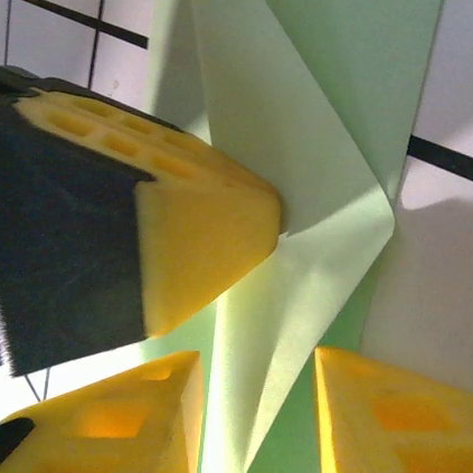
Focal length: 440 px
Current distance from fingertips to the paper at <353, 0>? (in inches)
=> 3.2 in.
